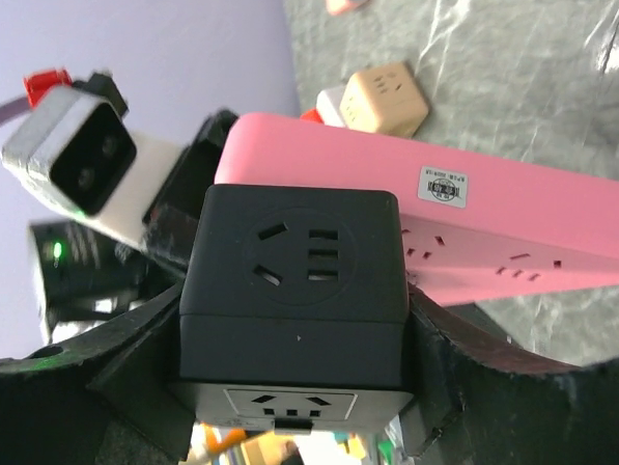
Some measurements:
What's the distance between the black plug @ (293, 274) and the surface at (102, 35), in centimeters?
62.4cm
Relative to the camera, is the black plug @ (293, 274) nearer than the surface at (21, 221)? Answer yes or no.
yes
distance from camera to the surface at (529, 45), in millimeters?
247mm
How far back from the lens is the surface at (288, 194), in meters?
0.119m
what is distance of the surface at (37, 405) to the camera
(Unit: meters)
0.056m
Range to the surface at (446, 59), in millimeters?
321mm
